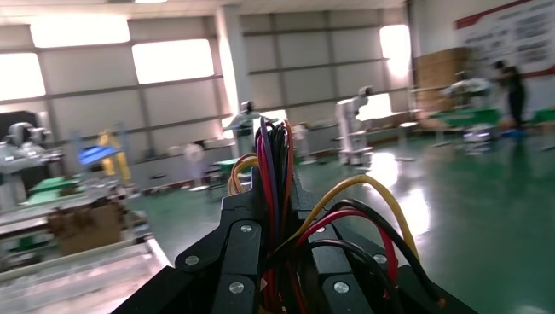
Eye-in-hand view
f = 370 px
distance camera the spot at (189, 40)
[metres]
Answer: approximately 6.571 m
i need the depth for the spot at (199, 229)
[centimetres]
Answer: approximately 415.1 cm
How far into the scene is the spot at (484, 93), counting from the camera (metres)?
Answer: approximately 6.164 m
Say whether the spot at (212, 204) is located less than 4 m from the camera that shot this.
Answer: no
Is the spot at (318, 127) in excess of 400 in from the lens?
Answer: no
